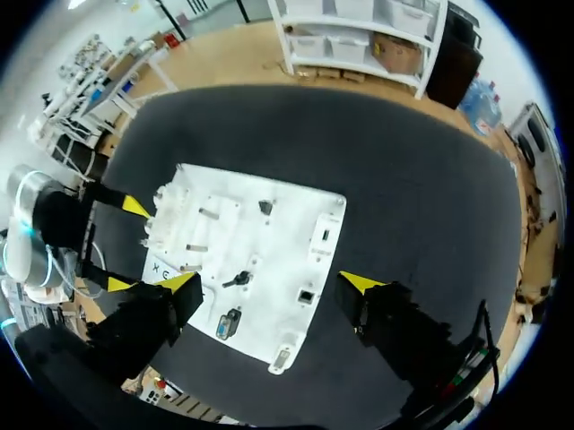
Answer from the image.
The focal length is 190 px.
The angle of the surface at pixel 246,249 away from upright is 89 degrees.
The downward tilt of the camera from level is 74 degrees.
